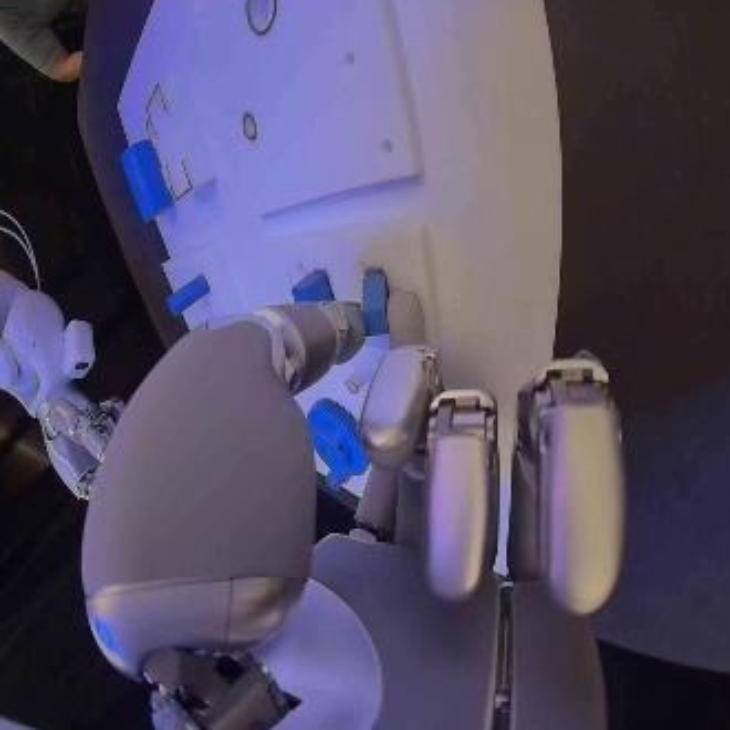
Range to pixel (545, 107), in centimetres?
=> Approximately 7.3 centimetres
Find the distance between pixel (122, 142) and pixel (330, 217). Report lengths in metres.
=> Approximately 0.325 metres
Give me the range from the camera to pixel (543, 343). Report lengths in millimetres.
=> Approximately 114 millimetres
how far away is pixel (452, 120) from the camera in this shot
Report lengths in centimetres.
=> Approximately 9.1 centimetres
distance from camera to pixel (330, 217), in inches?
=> Approximately 5.7 inches
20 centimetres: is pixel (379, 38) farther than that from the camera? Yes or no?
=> No
